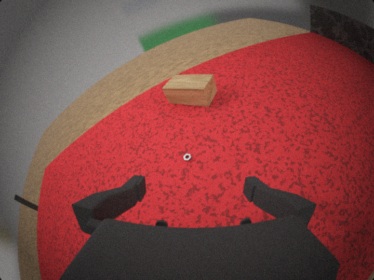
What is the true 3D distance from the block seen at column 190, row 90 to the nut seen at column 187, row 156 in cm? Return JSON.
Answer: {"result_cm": 11.5}
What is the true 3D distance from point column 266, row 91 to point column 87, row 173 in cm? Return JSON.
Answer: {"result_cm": 40.0}
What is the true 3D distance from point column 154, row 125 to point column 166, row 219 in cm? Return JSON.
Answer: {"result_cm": 17.3}
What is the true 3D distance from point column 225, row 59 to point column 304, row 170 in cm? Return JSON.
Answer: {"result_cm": 35.0}
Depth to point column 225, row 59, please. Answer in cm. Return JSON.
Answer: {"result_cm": 35.7}
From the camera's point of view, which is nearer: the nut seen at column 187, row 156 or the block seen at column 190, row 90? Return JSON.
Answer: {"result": "nut"}
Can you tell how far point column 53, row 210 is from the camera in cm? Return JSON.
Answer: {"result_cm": 22.2}
